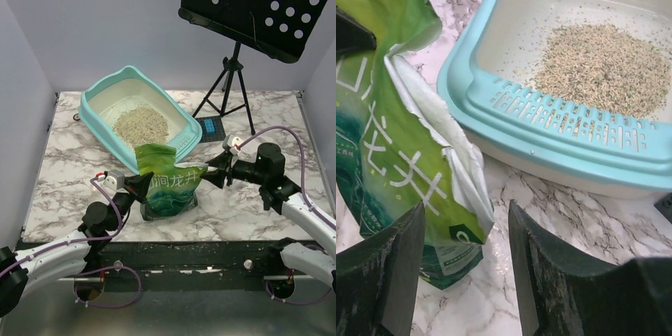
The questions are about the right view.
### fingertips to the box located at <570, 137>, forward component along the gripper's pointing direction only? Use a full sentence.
Looking down the gripper's axis, the fingertips are behind the box located at <570, 137> by 4.9 inches.

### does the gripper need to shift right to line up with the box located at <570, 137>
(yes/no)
yes

